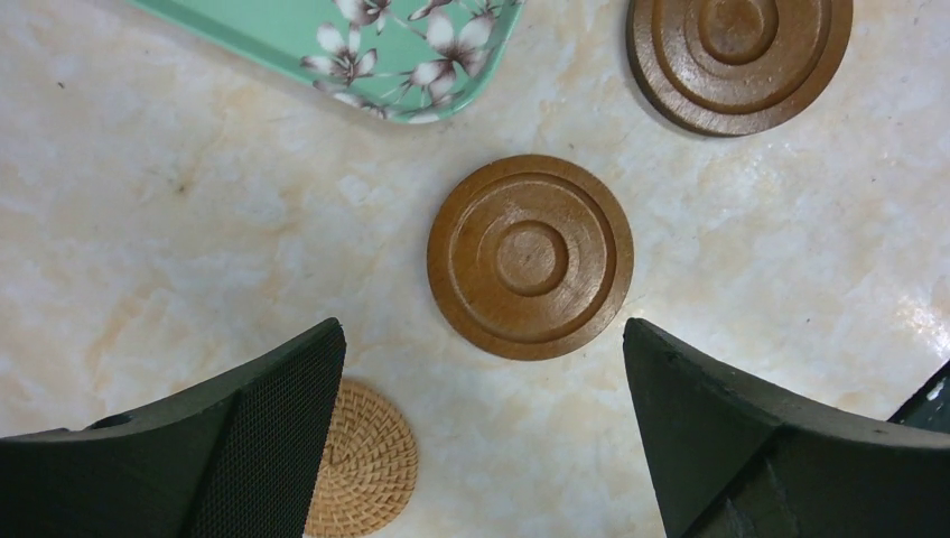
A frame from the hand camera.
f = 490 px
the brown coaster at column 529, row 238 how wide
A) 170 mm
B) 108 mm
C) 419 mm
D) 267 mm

B

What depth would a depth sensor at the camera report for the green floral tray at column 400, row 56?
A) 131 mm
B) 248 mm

B

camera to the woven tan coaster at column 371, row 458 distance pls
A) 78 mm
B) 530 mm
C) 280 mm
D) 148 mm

C

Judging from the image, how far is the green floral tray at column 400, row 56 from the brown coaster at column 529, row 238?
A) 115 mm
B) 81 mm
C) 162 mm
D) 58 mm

A

